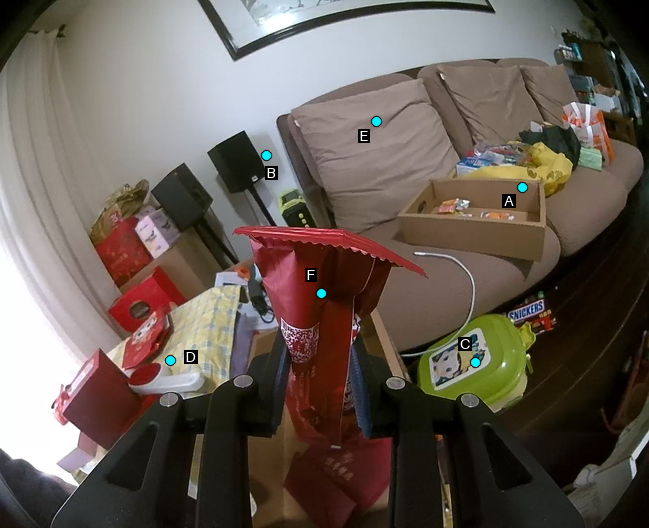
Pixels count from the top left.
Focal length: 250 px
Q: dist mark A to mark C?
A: Around 47.1 cm.
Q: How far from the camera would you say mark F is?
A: Around 8.9 cm.
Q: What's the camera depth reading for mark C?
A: Around 40.6 cm.
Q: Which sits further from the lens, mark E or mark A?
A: Mark E.
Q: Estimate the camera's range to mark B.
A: Around 105.2 cm.
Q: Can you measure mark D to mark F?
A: Around 39.4 cm.
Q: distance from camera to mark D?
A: Around 35.7 cm.
